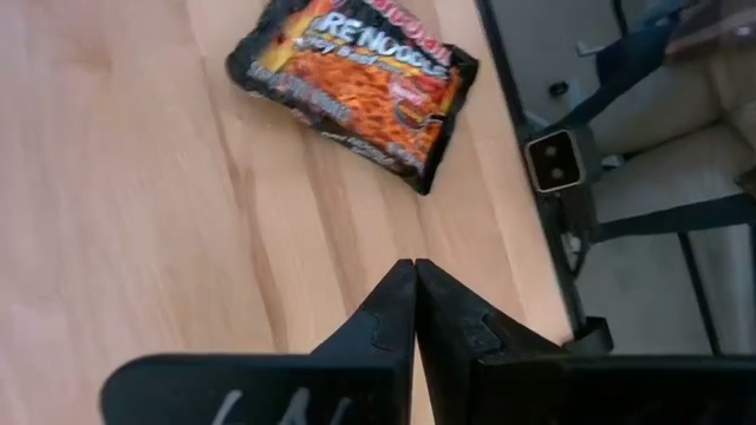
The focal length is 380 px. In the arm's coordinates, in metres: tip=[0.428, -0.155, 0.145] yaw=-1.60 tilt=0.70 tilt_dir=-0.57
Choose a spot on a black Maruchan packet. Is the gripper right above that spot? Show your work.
Black Maruchan packet: pixel (343, 58)
Where the gripper would land: (308, 295)
Offset right in the picture ≈ 0.009 m
Offset up in the picture ≈ 0.145 m
Picture right, in the arm's axes = (cos(yaw), sin(yaw)) = (cos(-1.60), sin(-1.60)) = (-0.029, -1.000)
Picture up, in the arm's axes = (-sin(yaw), cos(yaw)) = (1.000, -0.029)
Move = offset right · picture right + offset up · picture up = 0.009 · (-0.029, -1.000) + 0.145 · (1.000, -0.029) = (0.145, -0.013) m
Goal = tip + move = (0.428, -0.155) + (0.145, -0.013) = (0.573, -0.168) m
Distance to move = √(0.145² + (-0.013)²) = 0.146 m
Lined up (within 0.02 m)? 0.146 ≥ 0.02, so no
